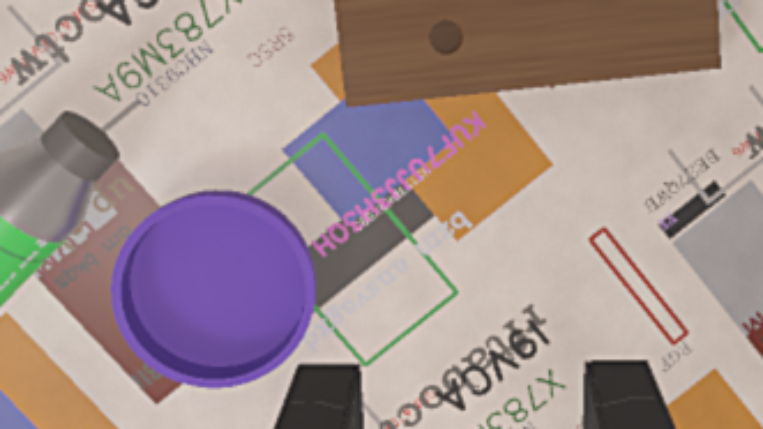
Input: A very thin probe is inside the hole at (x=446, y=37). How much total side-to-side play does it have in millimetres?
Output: 15
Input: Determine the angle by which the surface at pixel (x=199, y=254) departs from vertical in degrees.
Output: 90
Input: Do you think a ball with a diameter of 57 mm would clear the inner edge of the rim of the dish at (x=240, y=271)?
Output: yes
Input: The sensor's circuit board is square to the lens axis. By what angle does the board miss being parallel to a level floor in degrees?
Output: 14
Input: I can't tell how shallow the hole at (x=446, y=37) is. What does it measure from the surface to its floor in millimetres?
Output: 10
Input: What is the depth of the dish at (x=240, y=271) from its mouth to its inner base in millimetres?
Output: 13
